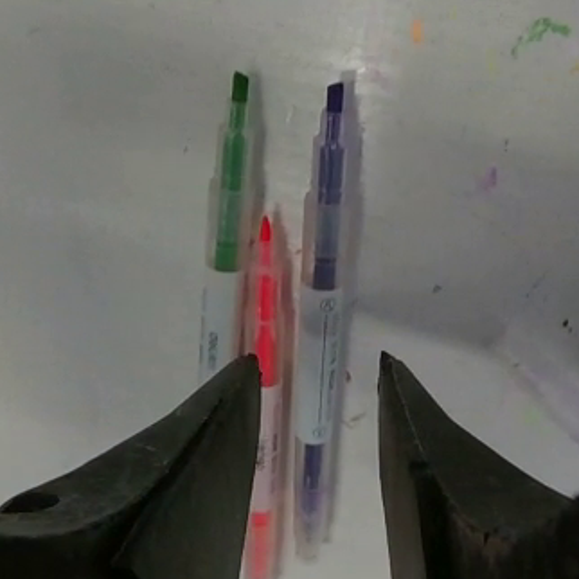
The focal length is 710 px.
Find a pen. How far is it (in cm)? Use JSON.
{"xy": [320, 297], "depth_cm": 17.1}
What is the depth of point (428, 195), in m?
0.150
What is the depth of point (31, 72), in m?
0.160
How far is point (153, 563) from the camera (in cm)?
7.3
